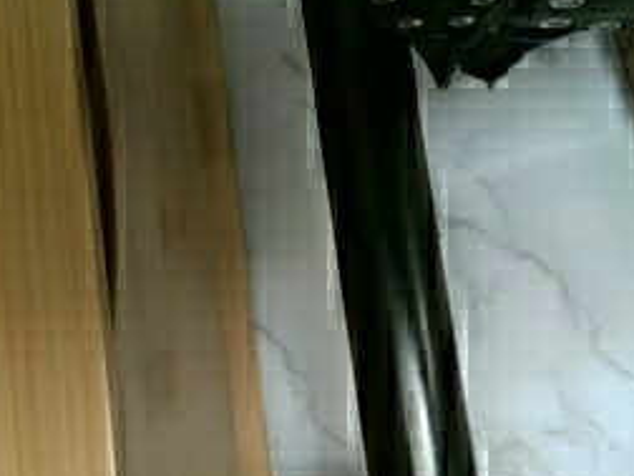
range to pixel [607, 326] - 22.0 cm.
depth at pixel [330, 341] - 22.8 cm.
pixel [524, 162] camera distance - 22.6 cm.
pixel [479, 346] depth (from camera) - 22.4 cm.
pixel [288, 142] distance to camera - 23.3 cm.
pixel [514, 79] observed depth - 22.9 cm.
